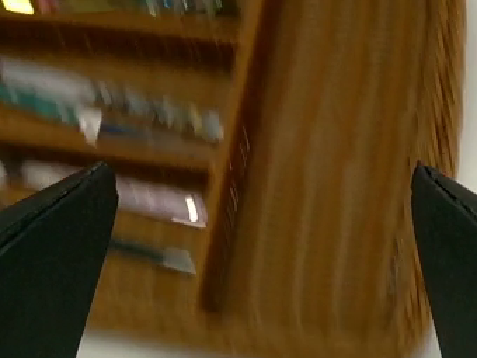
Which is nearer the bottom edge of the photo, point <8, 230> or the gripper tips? point <8, 230>
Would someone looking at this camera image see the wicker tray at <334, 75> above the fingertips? yes
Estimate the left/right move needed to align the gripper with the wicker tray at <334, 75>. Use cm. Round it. right by 4 centimetres
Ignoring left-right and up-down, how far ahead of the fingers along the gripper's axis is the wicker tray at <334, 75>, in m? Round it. 0.19 metres
